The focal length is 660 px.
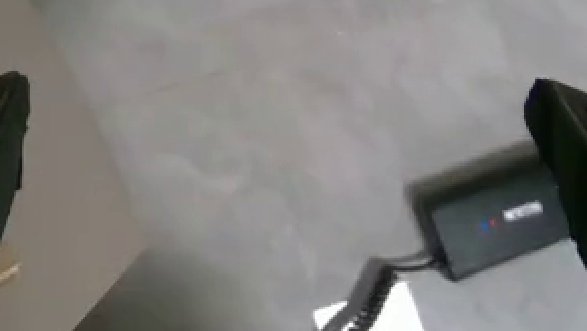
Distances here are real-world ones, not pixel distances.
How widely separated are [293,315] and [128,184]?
0.236m

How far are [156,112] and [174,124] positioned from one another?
25 mm

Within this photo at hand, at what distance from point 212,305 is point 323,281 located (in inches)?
4.99

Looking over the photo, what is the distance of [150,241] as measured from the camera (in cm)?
74.2

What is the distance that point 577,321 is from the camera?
78.0 centimetres

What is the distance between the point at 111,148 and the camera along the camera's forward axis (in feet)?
2.417

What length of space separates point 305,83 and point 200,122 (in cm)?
12.7

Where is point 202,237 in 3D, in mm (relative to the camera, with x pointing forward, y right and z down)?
(745, -104, 80)

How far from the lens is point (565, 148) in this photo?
0.126 meters

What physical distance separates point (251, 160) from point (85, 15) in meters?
0.254

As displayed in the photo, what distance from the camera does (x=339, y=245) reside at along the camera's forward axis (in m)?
0.758

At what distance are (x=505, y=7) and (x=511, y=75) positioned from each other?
0.081 meters

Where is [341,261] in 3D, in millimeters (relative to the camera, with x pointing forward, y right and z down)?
(758, 51, 106)

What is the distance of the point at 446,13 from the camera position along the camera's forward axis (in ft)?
2.543

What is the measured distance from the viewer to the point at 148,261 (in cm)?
74.3

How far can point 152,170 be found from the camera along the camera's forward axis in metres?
0.739

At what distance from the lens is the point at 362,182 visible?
0.760 meters

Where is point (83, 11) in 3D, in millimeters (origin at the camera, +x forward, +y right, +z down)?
(733, -243, -178)
